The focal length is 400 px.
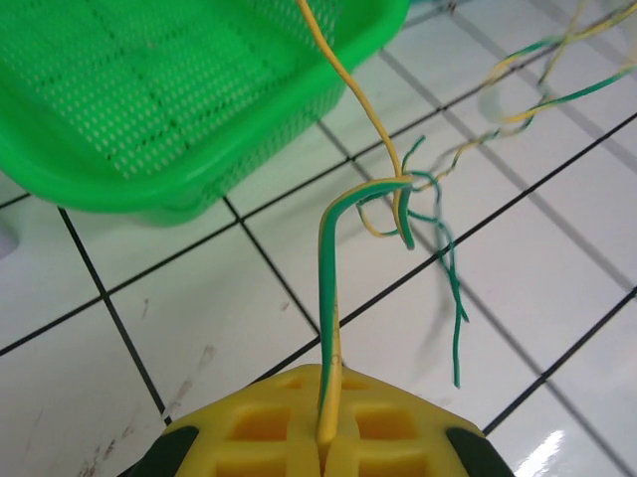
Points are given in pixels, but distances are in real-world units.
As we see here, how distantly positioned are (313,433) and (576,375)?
25.3cm

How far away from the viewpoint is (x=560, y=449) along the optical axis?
0.227 meters

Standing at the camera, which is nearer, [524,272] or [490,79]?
[524,272]

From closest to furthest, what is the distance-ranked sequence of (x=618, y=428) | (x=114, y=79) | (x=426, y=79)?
1. (x=618, y=428)
2. (x=114, y=79)
3. (x=426, y=79)

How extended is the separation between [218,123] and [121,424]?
220 mm

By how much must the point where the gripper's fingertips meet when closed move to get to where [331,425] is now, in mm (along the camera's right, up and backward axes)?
(1, 4, 29)

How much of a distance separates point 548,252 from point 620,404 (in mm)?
104

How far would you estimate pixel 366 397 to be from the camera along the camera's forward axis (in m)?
0.074

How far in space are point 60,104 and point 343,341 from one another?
286 mm

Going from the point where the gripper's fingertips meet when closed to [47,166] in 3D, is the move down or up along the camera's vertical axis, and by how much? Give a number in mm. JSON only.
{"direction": "up", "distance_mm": 68}

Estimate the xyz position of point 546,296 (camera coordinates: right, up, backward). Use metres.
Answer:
(0.159, -0.039, -0.269)

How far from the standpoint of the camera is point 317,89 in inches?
8.35

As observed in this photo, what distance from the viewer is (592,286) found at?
275 mm

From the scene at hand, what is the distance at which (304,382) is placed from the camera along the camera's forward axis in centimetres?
8.2

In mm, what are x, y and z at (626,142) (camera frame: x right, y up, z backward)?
(268, 85, -337)

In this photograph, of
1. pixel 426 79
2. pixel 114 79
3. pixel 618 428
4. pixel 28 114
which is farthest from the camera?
pixel 426 79

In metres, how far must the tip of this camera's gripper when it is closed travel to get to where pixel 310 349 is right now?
0.153

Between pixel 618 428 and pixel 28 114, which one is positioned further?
pixel 28 114

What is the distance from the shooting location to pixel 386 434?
7.3 centimetres

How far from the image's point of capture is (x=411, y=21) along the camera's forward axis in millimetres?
388

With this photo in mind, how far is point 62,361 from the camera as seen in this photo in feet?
0.757

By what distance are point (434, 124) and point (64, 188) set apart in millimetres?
274

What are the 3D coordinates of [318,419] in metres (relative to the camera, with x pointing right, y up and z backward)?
(0.000, -0.031, -0.067)

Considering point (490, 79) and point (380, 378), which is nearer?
point (380, 378)

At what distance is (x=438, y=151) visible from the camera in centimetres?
31.9

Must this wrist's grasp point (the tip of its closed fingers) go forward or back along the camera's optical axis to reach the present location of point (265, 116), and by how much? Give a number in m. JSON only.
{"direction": "forward", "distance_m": 0.104}

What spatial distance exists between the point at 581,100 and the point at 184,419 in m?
0.423
